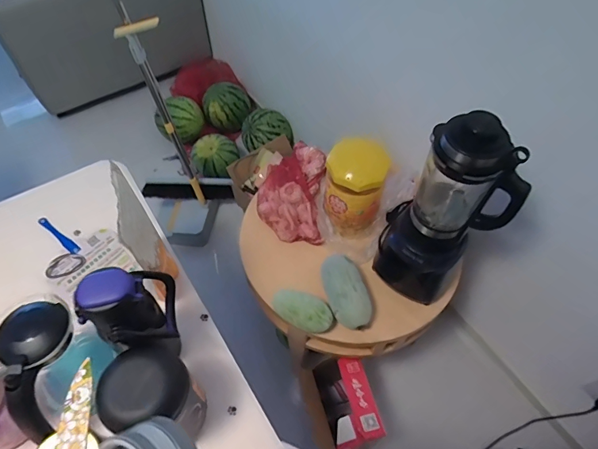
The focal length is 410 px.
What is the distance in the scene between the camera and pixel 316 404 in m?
1.07

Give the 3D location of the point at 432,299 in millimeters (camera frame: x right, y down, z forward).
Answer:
(332, 187, 1029)

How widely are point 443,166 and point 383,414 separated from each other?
3.254ft

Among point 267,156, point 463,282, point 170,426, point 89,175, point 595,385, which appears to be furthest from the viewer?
point 267,156

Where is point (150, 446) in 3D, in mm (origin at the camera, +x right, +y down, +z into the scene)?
(-87, 130, 242)

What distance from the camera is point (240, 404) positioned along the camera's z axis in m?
0.63

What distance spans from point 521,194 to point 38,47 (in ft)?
6.15

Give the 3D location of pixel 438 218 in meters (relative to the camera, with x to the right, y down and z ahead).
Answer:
(0.286, -0.012, 0.844)

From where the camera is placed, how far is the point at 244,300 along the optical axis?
66.39 inches

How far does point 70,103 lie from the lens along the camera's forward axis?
1.92 metres

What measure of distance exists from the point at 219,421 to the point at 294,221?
1.876ft

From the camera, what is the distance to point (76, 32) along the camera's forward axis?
1675 mm

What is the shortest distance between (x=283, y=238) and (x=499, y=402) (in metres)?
0.90

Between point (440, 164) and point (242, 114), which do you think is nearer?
point (440, 164)

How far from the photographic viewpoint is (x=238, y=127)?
1901 mm

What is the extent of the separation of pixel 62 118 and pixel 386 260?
1.92m

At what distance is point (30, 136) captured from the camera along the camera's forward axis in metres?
2.16

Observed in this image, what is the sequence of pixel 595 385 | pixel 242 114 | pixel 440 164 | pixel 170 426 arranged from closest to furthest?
pixel 170 426 < pixel 440 164 < pixel 595 385 < pixel 242 114

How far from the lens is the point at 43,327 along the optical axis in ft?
1.75

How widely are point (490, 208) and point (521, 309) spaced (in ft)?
2.00

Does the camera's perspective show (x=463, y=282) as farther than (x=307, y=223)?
Yes

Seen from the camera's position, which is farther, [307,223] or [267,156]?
[267,156]

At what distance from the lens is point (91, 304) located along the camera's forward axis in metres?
0.48
